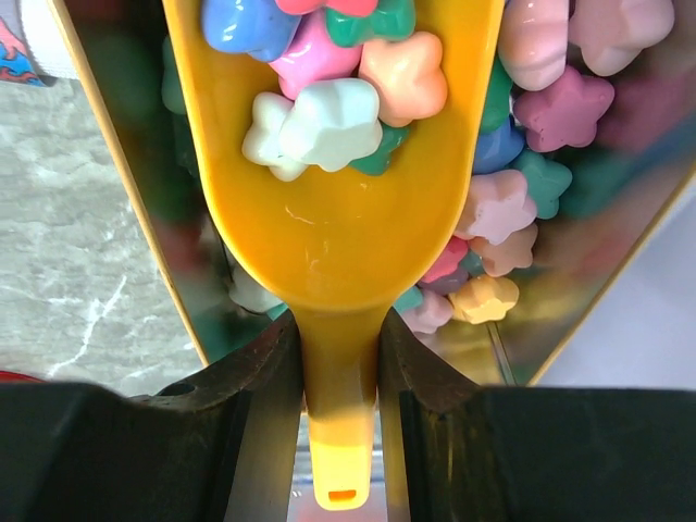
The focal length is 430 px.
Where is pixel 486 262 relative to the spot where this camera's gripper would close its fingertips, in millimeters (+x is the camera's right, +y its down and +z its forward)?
(53, -17, 7)

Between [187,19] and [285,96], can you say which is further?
[285,96]

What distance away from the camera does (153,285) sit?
17.6cm

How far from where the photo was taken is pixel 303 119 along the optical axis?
0.312ft

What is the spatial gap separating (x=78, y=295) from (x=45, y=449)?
174 millimetres

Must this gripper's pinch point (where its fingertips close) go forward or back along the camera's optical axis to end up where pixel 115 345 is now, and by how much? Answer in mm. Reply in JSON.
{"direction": "forward", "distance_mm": 57}

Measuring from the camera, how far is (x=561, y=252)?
144 mm

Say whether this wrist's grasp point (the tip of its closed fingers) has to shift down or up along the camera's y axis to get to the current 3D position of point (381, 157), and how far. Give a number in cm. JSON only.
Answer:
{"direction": "up", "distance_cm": 4.6}

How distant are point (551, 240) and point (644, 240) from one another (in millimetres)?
40

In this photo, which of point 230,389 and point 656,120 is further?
point 656,120

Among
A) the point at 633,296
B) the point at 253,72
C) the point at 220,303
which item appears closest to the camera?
the point at 253,72

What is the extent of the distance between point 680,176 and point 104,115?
0.122 metres

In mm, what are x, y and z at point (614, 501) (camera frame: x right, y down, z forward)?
(17, 16, 28)

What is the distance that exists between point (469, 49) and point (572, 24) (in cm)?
3.2

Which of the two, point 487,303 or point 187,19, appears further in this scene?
point 487,303

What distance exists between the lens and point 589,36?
9.5 centimetres

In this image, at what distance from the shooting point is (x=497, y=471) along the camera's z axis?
0.030 metres

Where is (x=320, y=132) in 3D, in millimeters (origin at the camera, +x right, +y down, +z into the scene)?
(-8, -28, 96)

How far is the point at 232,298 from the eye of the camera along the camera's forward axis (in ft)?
0.570

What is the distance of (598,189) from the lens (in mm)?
124

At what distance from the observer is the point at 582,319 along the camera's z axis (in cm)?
13.6

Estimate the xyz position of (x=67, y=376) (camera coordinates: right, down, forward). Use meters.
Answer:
(-0.154, 0.063, 0.225)

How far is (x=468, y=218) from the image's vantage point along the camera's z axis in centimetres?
12.8

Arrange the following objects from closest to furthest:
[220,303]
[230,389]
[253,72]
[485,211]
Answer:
[230,389] → [253,72] → [485,211] → [220,303]

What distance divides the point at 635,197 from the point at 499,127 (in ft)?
0.131

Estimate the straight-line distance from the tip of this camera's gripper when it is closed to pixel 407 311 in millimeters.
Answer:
37
